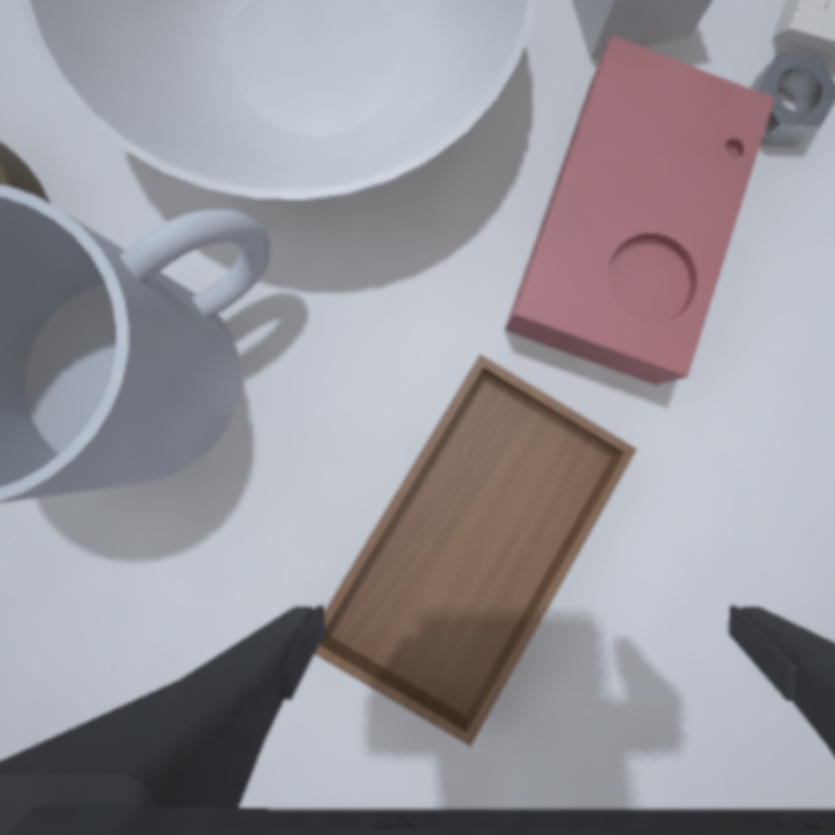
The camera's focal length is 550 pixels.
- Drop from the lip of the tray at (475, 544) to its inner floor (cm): 1.3 cm
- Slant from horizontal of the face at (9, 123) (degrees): 0°
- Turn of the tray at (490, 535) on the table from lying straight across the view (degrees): 59°
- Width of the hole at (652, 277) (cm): 3.5 cm
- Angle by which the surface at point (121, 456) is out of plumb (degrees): 0°
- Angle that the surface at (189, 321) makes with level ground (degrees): 90°
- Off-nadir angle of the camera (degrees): 3°
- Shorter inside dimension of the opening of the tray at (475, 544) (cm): 6.6 cm
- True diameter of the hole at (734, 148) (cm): 0.8 cm
